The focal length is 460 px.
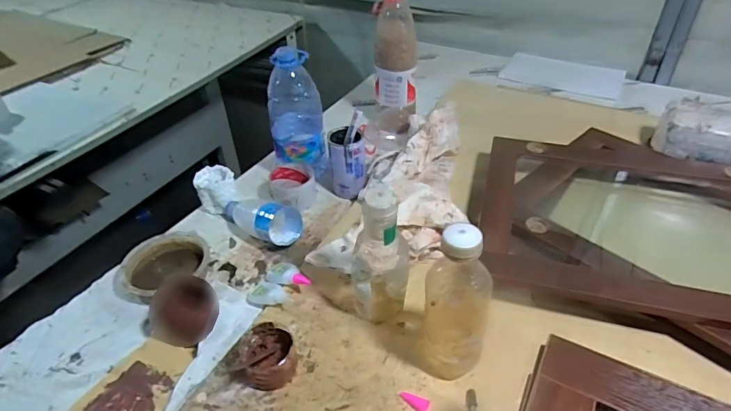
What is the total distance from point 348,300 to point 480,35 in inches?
37.55

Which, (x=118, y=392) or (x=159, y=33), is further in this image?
(x=159, y=33)

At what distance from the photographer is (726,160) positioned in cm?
81.0

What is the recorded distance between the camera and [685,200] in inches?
29.73

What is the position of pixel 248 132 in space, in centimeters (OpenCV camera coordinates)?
(-53.3, -33.6, 210.9)

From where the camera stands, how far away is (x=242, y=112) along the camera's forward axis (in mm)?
2034

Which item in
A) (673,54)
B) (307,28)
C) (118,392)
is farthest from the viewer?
(307,28)

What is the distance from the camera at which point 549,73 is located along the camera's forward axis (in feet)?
4.086

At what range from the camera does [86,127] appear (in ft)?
3.597

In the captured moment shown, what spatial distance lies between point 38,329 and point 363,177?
0.553 meters

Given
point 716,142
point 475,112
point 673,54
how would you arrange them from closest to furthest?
point 716,142 < point 475,112 < point 673,54

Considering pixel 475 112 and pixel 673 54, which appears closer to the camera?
pixel 475 112

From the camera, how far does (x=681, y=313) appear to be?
0.586 metres

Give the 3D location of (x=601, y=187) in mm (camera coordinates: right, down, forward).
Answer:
(417, -31, 813)

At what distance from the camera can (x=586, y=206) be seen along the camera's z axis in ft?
2.553

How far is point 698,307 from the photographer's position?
601 millimetres

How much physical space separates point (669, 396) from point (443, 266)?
221 millimetres

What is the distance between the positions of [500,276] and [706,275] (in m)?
0.286

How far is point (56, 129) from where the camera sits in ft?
3.520

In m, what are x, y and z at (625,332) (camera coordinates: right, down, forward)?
(0.348, 0.170, 0.617)

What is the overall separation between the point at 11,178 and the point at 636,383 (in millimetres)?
1104

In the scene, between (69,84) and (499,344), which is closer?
(499,344)

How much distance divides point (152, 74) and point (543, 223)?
111.8 cm
